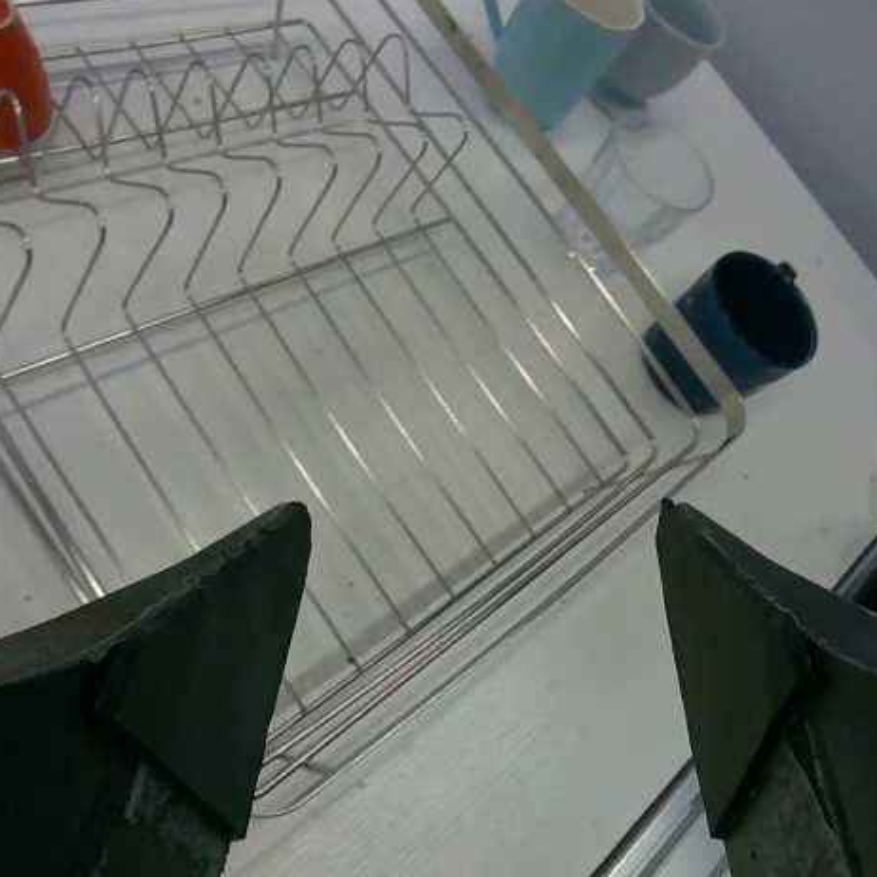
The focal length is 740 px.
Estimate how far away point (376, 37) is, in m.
0.55
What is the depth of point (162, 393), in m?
0.37
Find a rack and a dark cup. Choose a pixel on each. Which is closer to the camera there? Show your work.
Rack: pixel (266, 278), depth ≈ 42.2 cm
Dark cup: pixel (777, 340), depth ≈ 52.8 cm
Comparison: 42.2 < 52.8
Closer: rack
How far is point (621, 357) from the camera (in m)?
0.53
